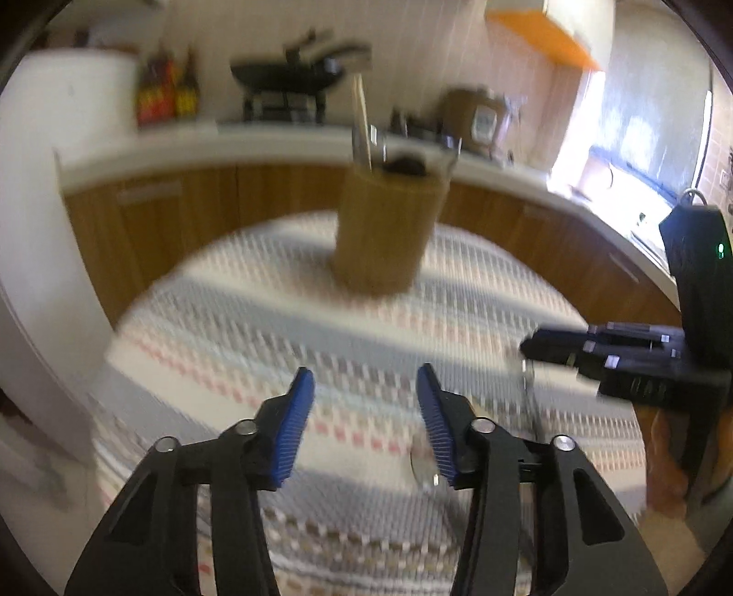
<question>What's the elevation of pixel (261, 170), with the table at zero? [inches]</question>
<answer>1.0 inches</answer>
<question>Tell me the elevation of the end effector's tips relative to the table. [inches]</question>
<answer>2.8 inches</answer>
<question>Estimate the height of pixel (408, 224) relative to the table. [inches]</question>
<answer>3.3 inches</answer>
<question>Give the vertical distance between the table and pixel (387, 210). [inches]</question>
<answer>3.7 inches</answer>
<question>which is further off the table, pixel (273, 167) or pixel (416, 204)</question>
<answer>pixel (416, 204)</answer>
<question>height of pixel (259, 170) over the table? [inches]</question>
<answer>1.0 inches</answer>
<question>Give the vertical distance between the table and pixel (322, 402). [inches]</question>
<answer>0.0 inches</answer>
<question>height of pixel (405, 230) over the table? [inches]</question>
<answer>3.1 inches</answer>
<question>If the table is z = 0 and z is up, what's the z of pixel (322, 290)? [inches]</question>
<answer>0.0 inches</answer>
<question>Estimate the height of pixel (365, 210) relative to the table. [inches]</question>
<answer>3.4 inches</answer>
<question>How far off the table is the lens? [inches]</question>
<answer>7.2 inches</answer>
